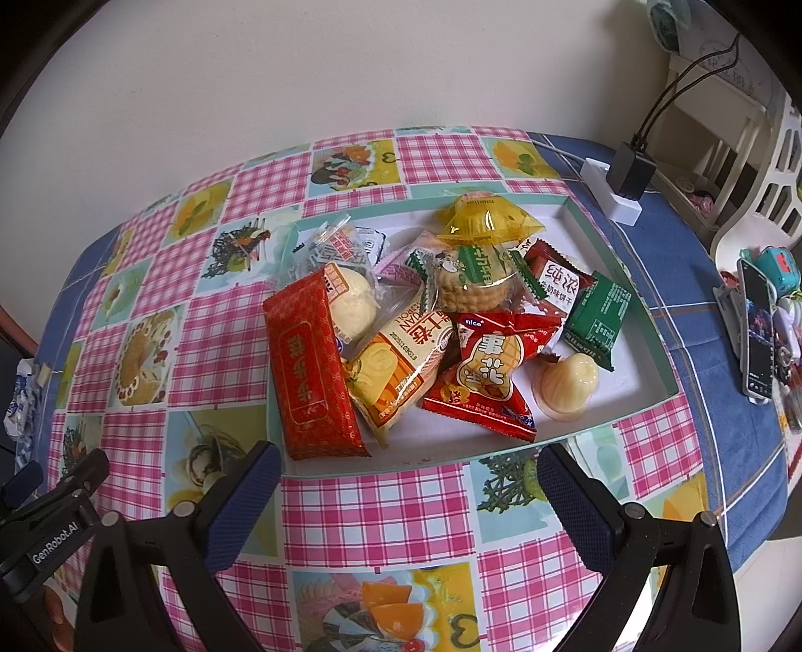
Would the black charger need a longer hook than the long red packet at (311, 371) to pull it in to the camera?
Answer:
yes
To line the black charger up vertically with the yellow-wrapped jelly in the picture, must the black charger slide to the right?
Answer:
no
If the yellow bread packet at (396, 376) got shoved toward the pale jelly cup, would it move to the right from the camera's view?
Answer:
yes
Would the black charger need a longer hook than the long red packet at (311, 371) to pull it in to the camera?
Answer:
yes
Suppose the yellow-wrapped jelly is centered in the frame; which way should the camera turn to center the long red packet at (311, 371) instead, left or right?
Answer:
left
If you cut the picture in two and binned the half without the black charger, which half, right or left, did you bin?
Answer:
left
